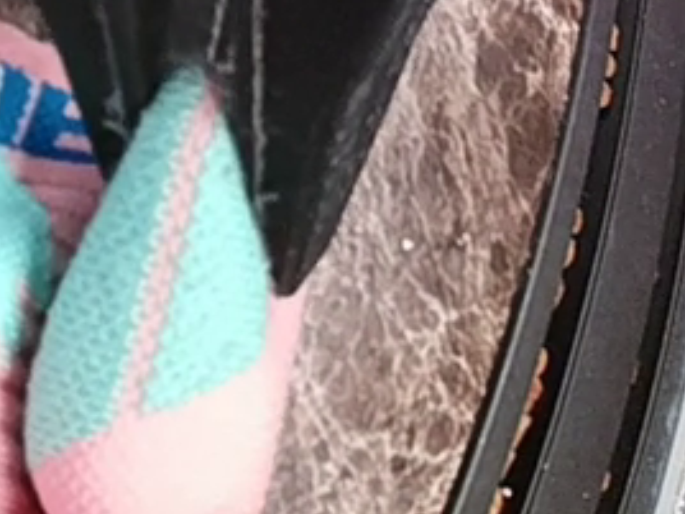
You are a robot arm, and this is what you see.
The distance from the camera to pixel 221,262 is 87 millimeters.
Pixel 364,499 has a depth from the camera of 146 millimeters.
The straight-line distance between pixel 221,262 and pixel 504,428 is 95 millimeters.
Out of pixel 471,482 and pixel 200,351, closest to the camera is pixel 200,351.
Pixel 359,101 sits 77 millimeters from the camera.
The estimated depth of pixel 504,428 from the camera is 165 millimeters.
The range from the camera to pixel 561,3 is 194 millimeters.
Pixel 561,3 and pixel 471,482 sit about 107 millimeters from each other.
